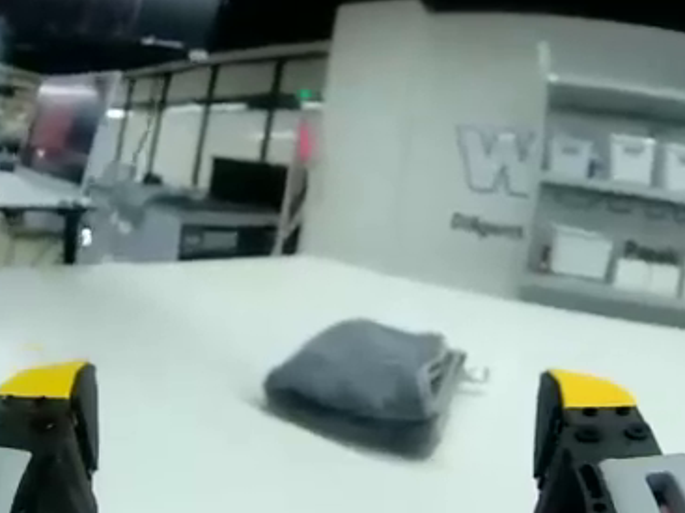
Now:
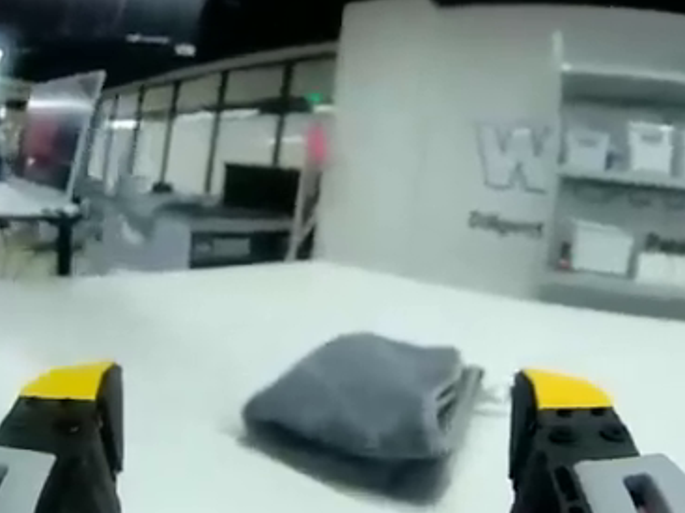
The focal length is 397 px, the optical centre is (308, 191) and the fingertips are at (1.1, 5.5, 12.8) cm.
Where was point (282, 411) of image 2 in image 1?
[299, 382]
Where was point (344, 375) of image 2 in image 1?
[348, 353]
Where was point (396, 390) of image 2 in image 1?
[393, 366]
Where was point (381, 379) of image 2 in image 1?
[380, 357]
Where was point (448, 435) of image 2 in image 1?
[437, 401]
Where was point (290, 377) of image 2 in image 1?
[302, 354]
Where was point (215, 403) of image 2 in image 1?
[228, 380]
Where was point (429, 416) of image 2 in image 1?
[422, 384]
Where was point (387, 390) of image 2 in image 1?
[385, 366]
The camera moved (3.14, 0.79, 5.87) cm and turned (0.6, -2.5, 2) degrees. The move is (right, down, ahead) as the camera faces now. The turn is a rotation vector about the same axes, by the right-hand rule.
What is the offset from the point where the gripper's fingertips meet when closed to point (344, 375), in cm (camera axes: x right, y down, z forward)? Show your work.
Match in image 1: (348, 353)
Lens distortion: noticeable, but triangulation still works here
Corrected for the turn = (348, 353) rotated by (-0.6, 2.5, -2) degrees = (372, 357)
Parallax in x = 372 - 344 = 28 px
Pixels from centre = 372 - 308 = 64 px
Depth = (focal length * move right - pixels from centre * move ahead) / parallax = (397 * 3.14 - 64 * 5.87) / 28 = (1246.58 - 375.68) / 28 = 870.9 / 28 = 31.1 cm
Right of the camera ~ 3.1 cm
Down from the camera ~ 15.7 cm
From the fingertips = (right, down, depth) - fingertips = (3.1, 15.7, 31.1) - (1.1, 5.5, 12.8) = (2.0, 10.2, 18.3) cm
Is that point where the fingertips would close? no
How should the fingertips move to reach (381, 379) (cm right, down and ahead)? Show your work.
Match in image 1: (380, 357)
Lens distortion: noticeable, but triangulation still works here
Corrected for the turn = (380, 357) rotated by (-0.6, 2.5, -2) degrees = (404, 361)
Parallax in x = 404 - 381 = 23 px
Pixels from centre = 404 - 308 = 96 px
Depth = (focal length * move right - pixels from centre * move ahead) / parallax = (397 * 3.14 - 96 * 5.87) / 23 = (1246.58 - 563.52) / 23 = 683.06 / 23 = 29.7 cm
Right of the camera ~ 6.1 cm
Down from the camera ~ 15.5 cm
From the fingertips = (right, down, depth) - fingertips = (6.1, 15.5, 29.7) - (1.1, 5.5, 12.8) = (5.0, 10.0, 16.9) cm
Is that point where the fingertips would close? no
